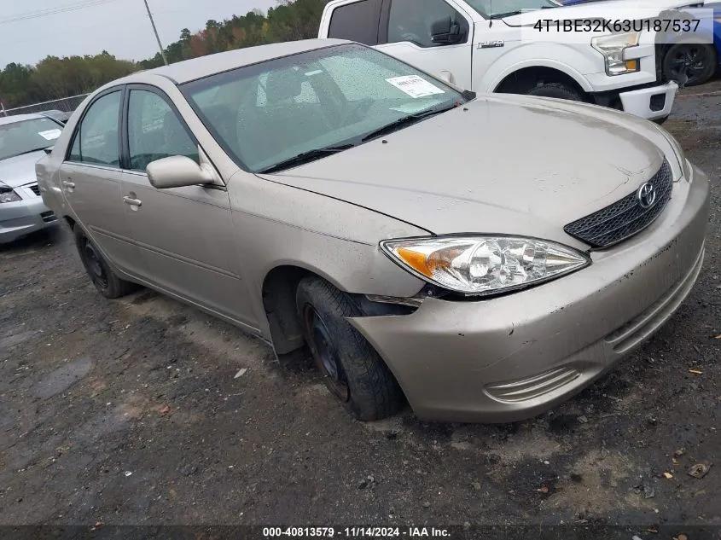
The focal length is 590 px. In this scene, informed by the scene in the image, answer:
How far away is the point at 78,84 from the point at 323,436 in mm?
75072

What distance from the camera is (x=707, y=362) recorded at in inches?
103

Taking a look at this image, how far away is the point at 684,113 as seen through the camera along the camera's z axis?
6820 millimetres

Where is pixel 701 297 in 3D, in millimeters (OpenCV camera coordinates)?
(1776, 142, 3078)

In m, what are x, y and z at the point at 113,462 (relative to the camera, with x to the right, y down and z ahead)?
(-1.20, 0.94, 2.87)

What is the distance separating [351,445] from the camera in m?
2.60

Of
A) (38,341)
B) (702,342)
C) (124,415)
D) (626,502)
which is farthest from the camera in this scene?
(38,341)

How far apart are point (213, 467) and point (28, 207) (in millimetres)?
5626

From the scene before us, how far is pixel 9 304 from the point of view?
545cm

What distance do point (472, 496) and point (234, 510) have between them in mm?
954

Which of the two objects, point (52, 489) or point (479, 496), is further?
point (52, 489)

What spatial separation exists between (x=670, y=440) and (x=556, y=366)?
60cm

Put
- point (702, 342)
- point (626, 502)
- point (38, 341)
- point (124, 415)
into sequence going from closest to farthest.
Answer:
point (626, 502) < point (702, 342) < point (124, 415) < point (38, 341)

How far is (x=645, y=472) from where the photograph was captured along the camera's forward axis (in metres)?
2.14

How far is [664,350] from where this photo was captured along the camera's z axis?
2.74 metres

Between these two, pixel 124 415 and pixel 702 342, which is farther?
pixel 124 415

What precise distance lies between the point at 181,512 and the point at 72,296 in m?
3.45

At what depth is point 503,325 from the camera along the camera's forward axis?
6.48 ft

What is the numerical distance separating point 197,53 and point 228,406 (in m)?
60.1

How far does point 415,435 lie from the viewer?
257cm

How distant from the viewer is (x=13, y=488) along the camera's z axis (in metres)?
2.84

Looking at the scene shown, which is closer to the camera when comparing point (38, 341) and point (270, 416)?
point (270, 416)

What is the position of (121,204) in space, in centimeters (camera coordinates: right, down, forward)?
(-148, -41, 366)
